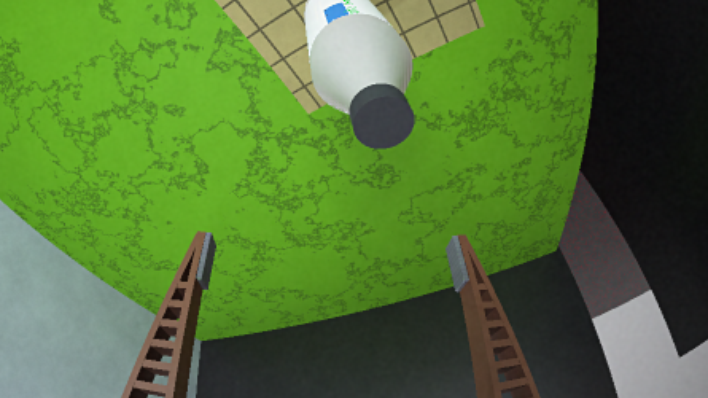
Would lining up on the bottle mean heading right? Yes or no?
Yes.
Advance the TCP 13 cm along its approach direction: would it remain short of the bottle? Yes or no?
No.
